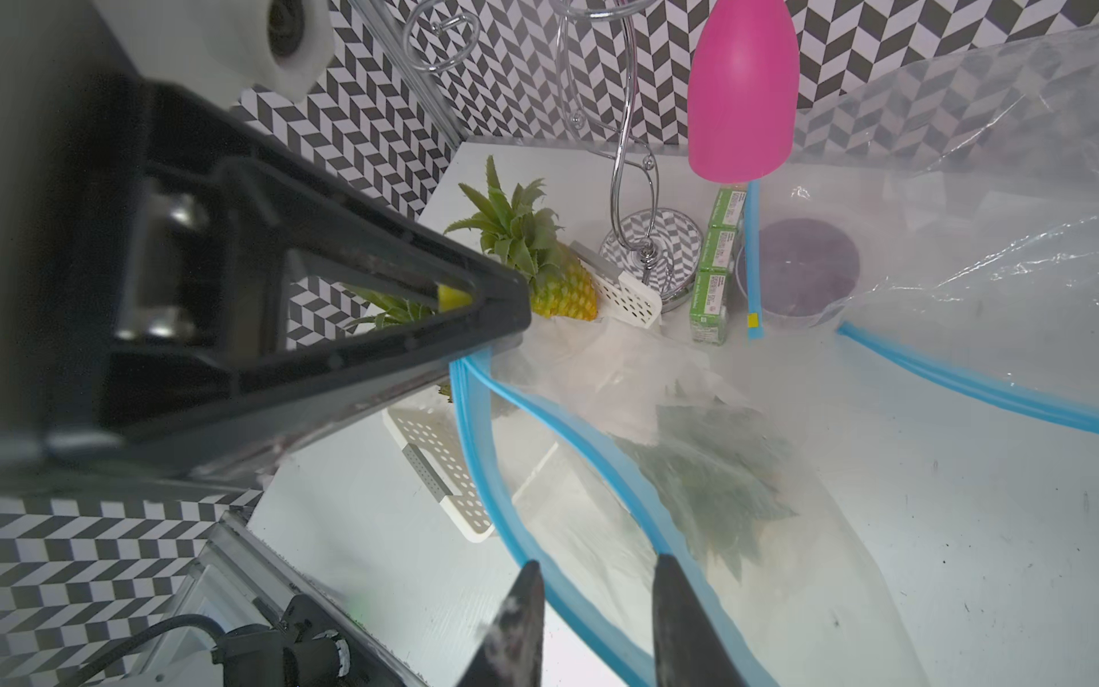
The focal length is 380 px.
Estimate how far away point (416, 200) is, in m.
0.753
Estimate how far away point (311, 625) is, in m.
0.455
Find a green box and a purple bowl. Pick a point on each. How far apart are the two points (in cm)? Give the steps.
Green box: pixel (714, 268), depth ≈ 41.1 cm
Purple bowl: pixel (797, 268), depth ≈ 38.6 cm
Difference in the image plane ≈ 7.4 cm
Depth difference = 41.1 − 38.6 = 2.5 cm
Distance = √(difference in the image plane² + depth difference²) = √(7.4² + 2.5²) = 7.8 cm
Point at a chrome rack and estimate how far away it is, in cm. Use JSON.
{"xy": [648, 249], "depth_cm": 48.2}
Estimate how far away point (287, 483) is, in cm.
57.1
